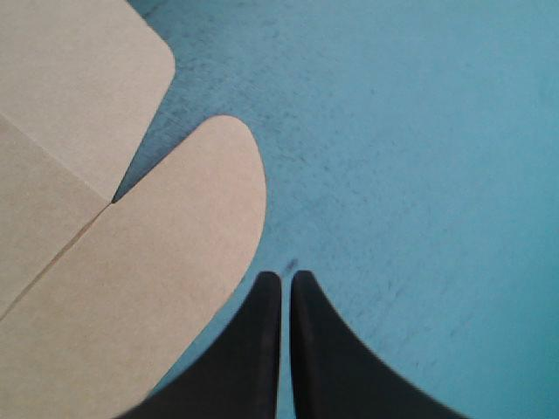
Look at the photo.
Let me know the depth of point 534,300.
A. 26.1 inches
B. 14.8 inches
B
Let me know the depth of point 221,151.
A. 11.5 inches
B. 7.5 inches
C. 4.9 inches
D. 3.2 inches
A
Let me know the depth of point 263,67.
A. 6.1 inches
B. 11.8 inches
B
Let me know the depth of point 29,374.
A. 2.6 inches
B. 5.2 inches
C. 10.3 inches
C
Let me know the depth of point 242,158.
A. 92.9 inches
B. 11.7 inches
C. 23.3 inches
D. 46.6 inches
B
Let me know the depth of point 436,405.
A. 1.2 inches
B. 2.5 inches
B
